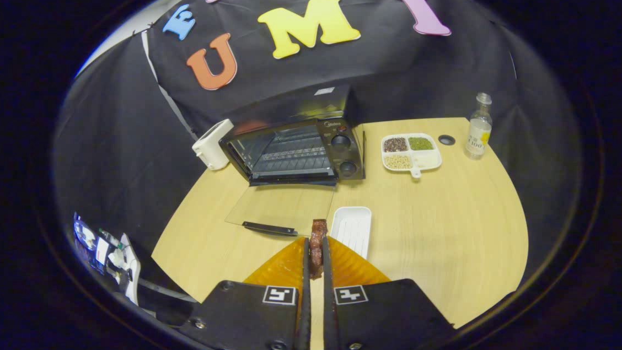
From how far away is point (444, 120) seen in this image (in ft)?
1.577

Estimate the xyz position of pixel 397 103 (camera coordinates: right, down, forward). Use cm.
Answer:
(33.9, -32.3, 58.6)

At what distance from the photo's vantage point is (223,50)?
52.5 centimetres

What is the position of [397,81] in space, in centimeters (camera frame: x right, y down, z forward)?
(32.3, -40.1, 52.0)

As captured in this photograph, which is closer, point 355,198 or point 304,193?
point 355,198

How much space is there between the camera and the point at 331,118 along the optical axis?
296 millimetres

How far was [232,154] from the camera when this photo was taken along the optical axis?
17.49 inches

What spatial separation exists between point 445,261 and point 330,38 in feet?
2.641

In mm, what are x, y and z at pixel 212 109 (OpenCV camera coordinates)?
(-522, -388, 766)

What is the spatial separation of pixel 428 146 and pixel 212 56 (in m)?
0.980

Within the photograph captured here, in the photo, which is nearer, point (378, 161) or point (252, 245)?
point (252, 245)

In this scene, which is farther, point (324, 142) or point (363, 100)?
point (363, 100)

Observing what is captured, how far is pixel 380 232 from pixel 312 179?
0.730 feet

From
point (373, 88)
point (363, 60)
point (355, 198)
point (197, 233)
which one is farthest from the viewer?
point (373, 88)

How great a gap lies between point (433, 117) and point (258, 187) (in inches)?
29.71

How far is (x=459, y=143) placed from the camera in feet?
1.240

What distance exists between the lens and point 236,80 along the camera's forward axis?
2.105 ft

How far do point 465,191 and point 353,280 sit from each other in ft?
1.243

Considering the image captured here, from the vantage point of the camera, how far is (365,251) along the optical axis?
0.871 ft

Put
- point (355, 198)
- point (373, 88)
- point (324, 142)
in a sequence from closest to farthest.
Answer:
point (324, 142), point (355, 198), point (373, 88)

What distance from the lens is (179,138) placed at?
0.815 meters

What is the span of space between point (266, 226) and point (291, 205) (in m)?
0.108

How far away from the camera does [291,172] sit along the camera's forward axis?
0.473m
